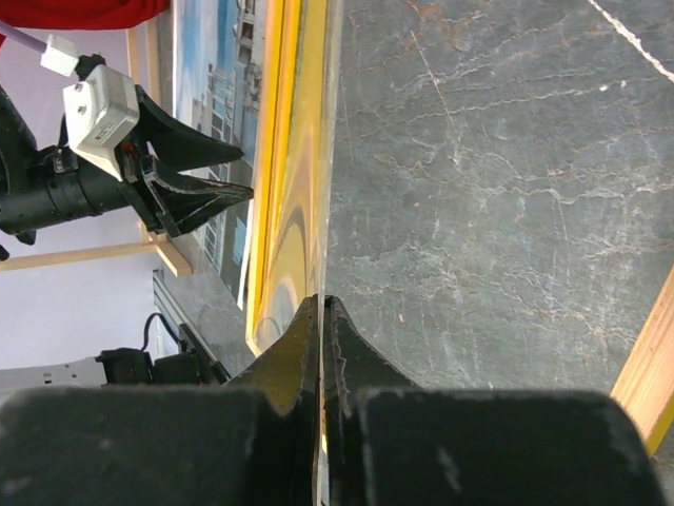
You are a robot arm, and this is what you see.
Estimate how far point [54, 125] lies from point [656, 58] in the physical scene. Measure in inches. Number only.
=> 32.2
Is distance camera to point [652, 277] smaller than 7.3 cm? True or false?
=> false
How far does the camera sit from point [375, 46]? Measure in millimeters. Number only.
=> 283
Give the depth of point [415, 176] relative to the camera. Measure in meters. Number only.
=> 0.268
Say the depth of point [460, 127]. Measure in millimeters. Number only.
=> 237
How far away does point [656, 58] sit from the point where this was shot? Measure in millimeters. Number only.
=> 162
